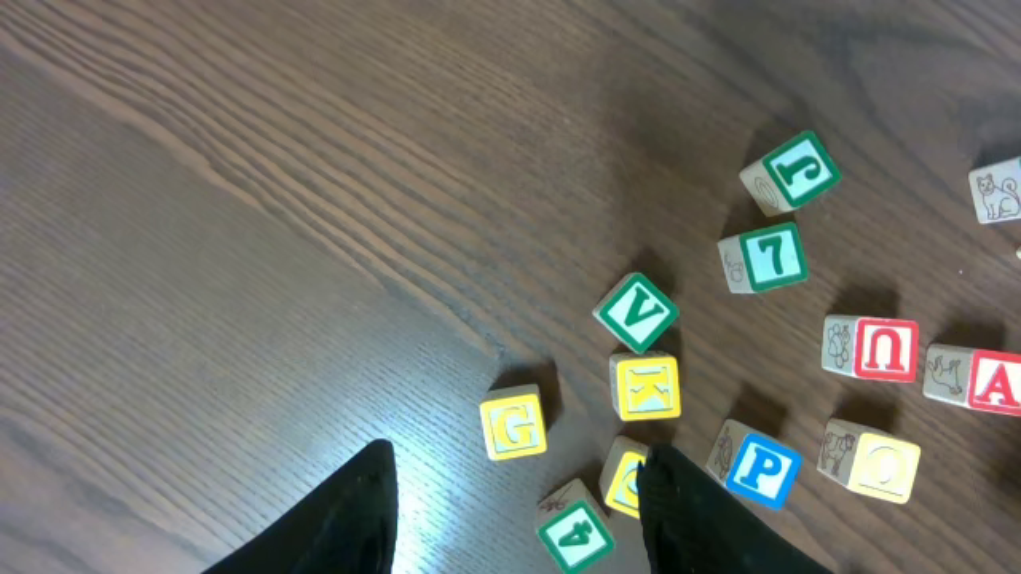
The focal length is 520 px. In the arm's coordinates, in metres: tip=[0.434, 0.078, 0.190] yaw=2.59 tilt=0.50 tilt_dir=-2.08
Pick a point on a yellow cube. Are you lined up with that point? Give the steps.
Yellow cube: pixel (512, 408)
Going straight down, the gripper lands at: (519, 362)
Error right in the picture ≈ -0.003 m
Error up in the picture ≈ -0.020 m
Picture right, in the arm's axes = (cos(yaw), sin(yaw)) = (cos(2.59), sin(2.59)) = (-0.852, 0.524)
Picture up, in the arm's axes = (-sin(yaw), cos(yaw)) = (-0.524, -0.852)
Move = error right × picture right + error up × picture up = -0.003 × (-0.852, 0.524) + (-0.020) × (-0.524, -0.852) = (0.013, 0.015) m
Target = tip + move = (0.434, 0.078) + (0.013, 0.015) = (0.447, 0.093) m
Length of the move = √(0.013² + 0.015²) = 0.01985 m
Lined up (within 0.02 m)? 0.01985 < 0.02, so yes
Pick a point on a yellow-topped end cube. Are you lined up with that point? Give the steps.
Yellow-topped end cube: pixel (884, 469)
Going straight down, the gripper lands at: (519, 362)
Error right in the picture ≈ 0.179 m
Error up in the picture ≈ -0.047 m
Picture right, in the arm's axes = (cos(yaw), sin(yaw)) = (cos(2.59), sin(2.59)) = (-0.852, 0.524)
Picture up, in the arm's axes = (-sin(yaw), cos(yaw)) = (-0.524, -0.852)
Move = error right × picture right + error up × picture up = 0.179 × (-0.852, 0.524) + (-0.047) × (-0.524, -0.852) = (-0.128, 0.134) m
Target = tip + move = (0.434, 0.078) + (-0.128, 0.134) = (0.306, 0.212) m
Length of the move = √((-0.128)² + 0.134²) = 0.185 m
Lined up (within 0.02 m)? 0.185 ≥ 0.02, so no
